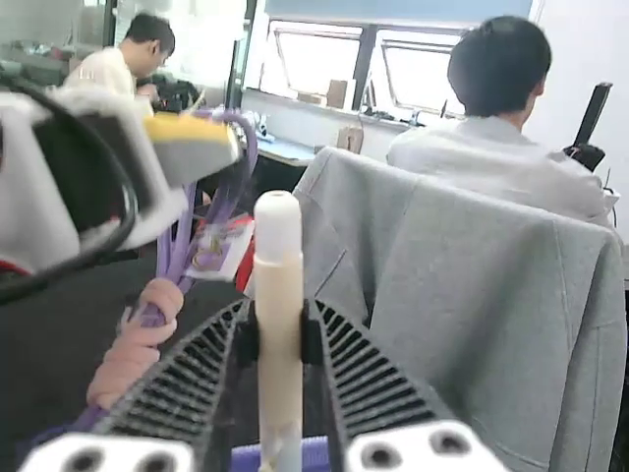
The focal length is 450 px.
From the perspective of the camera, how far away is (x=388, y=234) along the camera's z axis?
67.8 cm

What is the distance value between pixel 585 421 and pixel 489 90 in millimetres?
568

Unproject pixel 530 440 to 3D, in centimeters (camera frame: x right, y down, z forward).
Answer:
(28.0, 26.5, 56.5)

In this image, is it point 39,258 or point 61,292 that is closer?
point 39,258

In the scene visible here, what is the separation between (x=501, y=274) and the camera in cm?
58.9

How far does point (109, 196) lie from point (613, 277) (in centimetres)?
59.5

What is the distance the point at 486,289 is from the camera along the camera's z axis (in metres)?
0.60

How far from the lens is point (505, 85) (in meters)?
0.82

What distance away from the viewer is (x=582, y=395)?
1.824 ft

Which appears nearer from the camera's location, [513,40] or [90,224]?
[90,224]

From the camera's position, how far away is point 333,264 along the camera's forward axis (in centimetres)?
71.5

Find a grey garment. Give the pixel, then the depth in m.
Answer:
(472, 296), 0.606 m

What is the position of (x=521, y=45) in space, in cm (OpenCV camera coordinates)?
(37.9, -33.0, 79.8)

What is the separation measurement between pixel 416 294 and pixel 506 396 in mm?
173

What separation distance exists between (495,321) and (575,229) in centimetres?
15.1

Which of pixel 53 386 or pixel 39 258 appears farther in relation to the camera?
pixel 53 386

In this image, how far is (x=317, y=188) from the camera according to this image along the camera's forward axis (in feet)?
2.42

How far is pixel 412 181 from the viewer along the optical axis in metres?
0.66
